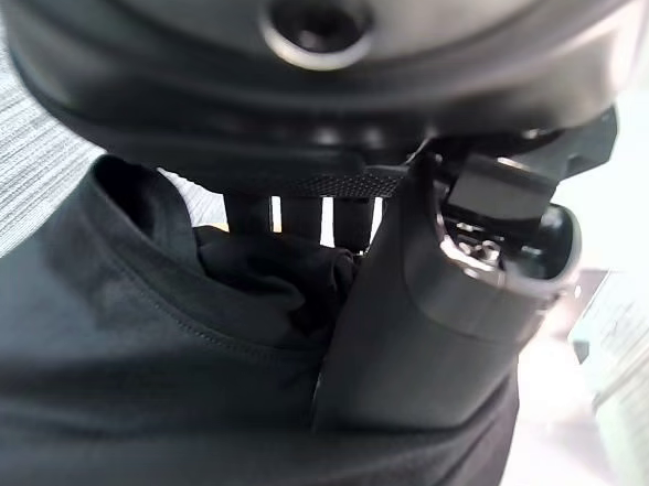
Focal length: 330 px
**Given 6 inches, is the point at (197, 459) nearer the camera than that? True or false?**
true

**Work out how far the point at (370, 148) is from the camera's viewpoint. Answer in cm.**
6.3 centimetres or so.

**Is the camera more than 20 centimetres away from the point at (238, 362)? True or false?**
false

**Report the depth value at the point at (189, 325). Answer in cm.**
Maybe 10.4 centimetres.

